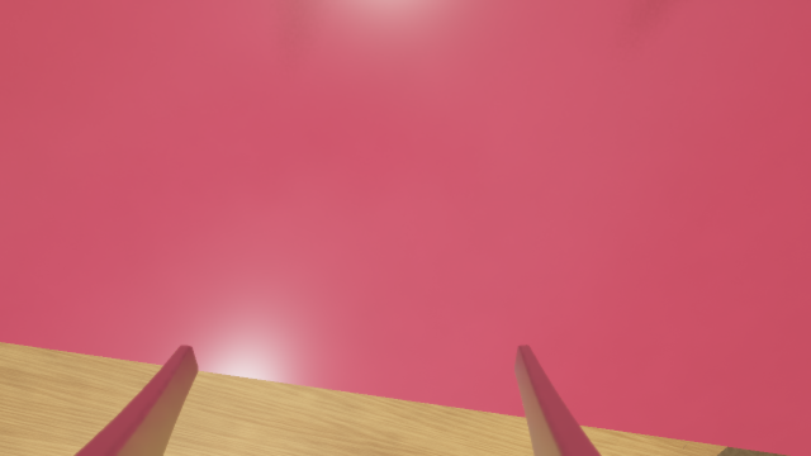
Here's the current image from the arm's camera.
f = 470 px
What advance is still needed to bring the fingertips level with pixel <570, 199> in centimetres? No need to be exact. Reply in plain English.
Roughly 5 cm.
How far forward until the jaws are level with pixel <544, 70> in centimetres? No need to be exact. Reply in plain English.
Around 5 cm to go.
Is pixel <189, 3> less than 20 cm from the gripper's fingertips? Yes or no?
yes
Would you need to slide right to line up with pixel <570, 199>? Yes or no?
yes
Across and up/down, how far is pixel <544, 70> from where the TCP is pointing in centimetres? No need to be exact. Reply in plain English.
Roughly 6 cm to the right and 6 cm up.
